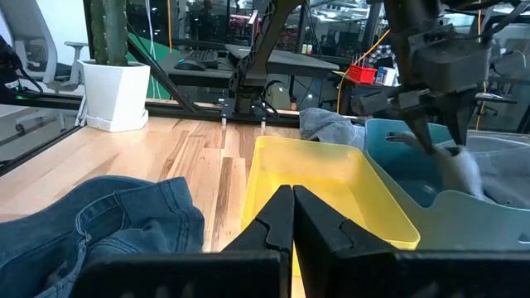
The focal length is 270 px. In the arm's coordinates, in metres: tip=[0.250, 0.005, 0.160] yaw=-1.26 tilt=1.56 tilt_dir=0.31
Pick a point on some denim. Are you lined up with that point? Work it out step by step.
Denim: at (122, 215)
Spot straight below the gripper: below the image
Error right in the image ≈ -0.168 m
Error up in the image ≈ 0.163 m
Image right, in the arm's axes = (cos(yaw), sin(yaw)) = (cos(-1.26), sin(-1.26)) = (0.306, -0.952)
Image up, in the arm's axes = (-sin(yaw), cos(yaw)) = (0.952, 0.306)
Move = error right × image right + error up × image up = -0.168 × (0.306, -0.952) + 0.163 × (0.952, 0.306) = (0.104, 0.210) m
Target = tip + move = (0.250, 0.005) + (0.104, 0.210) = (0.354, 0.215) m
Length of the move = √(0.104² + 0.210²) = 0.234 m
Lined up (within 0.02 m)? 0.234 ≥ 0.02, so no
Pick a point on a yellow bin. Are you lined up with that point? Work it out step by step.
Yellow bin: at (328, 168)
Spot straight below the gripper: below the image
Error right in the image ≈ 0.112 m
Error up in the image ≈ 0.359 m
Image right, in the arm's axes = (cos(yaw), sin(yaw)) = (cos(-1.26), sin(-1.26)) = (0.306, -0.952)
Image up, in the arm's axes = (-sin(yaw), cos(yaw)) = (0.952, 0.306)
Move = error right × image right + error up × image up = 0.112 × (0.306, -0.952) + 0.359 × (0.952, 0.306) = (0.376, 0.003) m
Target = tip + move = (0.250, 0.005) + (0.376, 0.003) = (0.626, 0.008) m
Length of the move = √(0.376² + 0.003²) = 0.376 m
Lined up (within 0.02 m)? 0.376 ≥ 0.02, so no
